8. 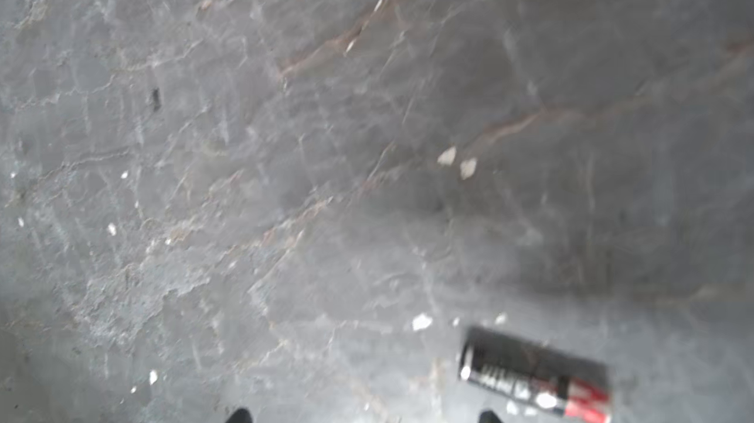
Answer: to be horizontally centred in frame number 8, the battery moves left.
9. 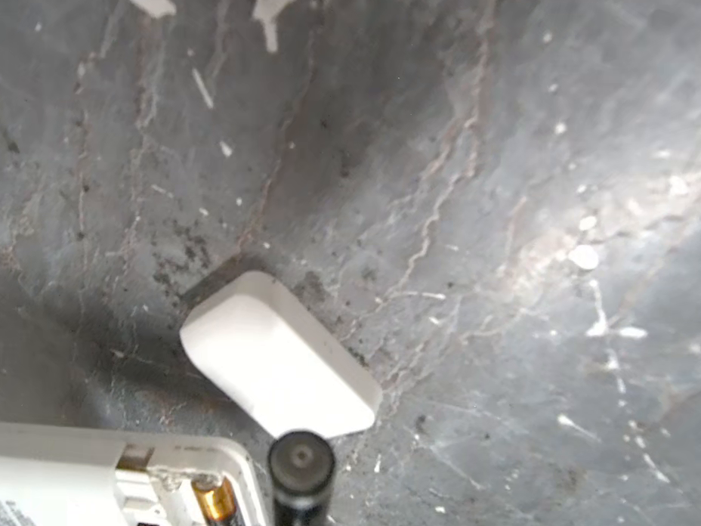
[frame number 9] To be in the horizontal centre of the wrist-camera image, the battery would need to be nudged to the right.
